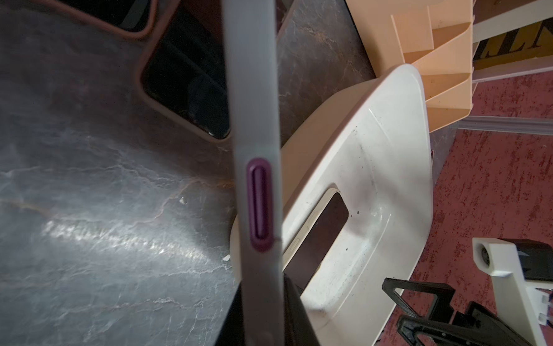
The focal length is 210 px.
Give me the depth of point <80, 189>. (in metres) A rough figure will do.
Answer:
0.12 m
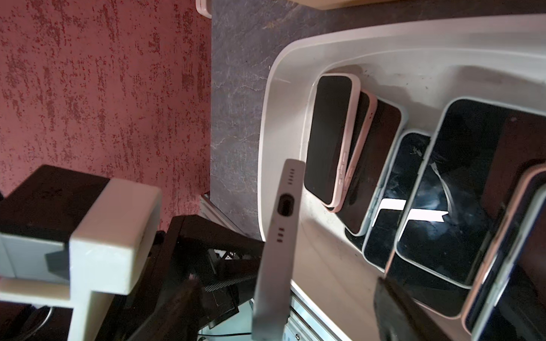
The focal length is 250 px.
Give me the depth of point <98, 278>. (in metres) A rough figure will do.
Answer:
0.11 m
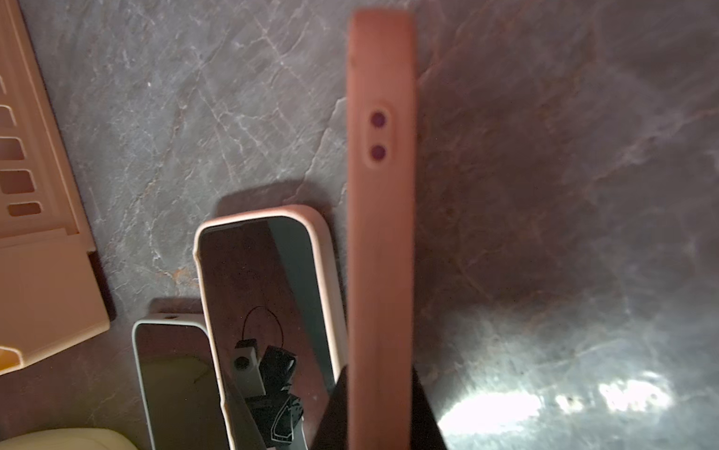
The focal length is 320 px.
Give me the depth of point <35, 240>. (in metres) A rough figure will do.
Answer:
0.20 m
